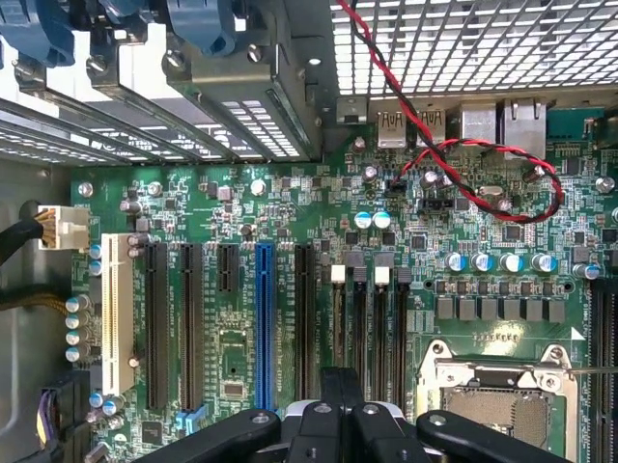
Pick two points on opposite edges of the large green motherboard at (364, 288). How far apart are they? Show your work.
Physical size ≈ 23.9 cm
Edges: (133, 288), (591, 288)
Size in the image = 591 − 133 = 458 px
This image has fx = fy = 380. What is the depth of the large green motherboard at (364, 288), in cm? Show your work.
Depth = focal length × physical size ÷ size in the image = 380 × 23.9 ÷ 458 = 19.8 cm
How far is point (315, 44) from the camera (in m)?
0.12
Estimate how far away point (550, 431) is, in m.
0.19
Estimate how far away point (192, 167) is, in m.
0.21
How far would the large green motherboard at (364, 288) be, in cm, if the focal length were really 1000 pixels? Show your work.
Depth = focal length × physical size ÷ size in the image = 1000 × 23.9 ÷ 458 = 52.2 cm
